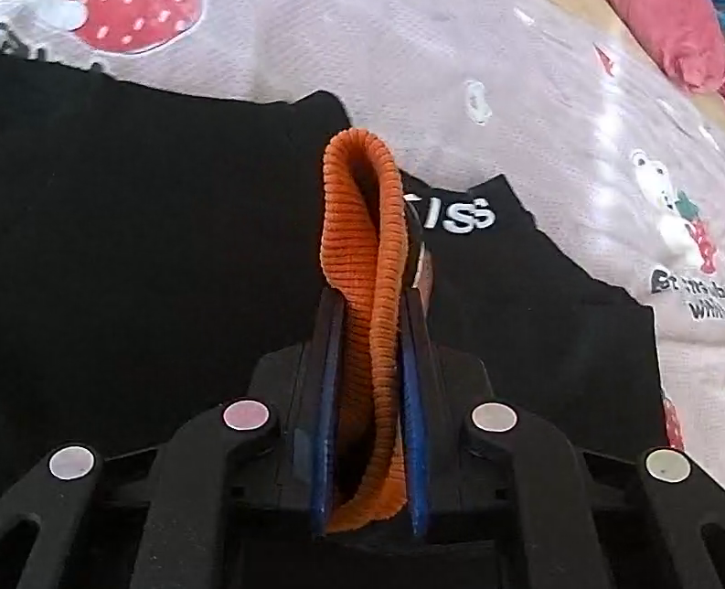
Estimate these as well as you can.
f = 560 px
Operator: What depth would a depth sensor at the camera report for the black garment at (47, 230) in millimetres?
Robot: 181mm
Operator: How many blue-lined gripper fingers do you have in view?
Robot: There are two blue-lined gripper fingers in view.
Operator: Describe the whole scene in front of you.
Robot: My black gripper is closed around a folded piece of orange ribbed fabric. Behind it, a black garment with white lettering lies on a pale pink cloth printed with strawberries and cartoon animals. Something pink sits in the top right corner.
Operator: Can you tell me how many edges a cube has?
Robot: A cube has twelve edges.
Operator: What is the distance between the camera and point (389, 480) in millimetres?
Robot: 102mm
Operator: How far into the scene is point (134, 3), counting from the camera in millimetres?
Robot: 264mm
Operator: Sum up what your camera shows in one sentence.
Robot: My gripper is pinching an orange ribbed piece of fabric above a black garment spread on a pale, strawberry-patterned cloth.
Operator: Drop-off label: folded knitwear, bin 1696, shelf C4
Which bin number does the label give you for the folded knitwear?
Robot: The label gives bin 1696.
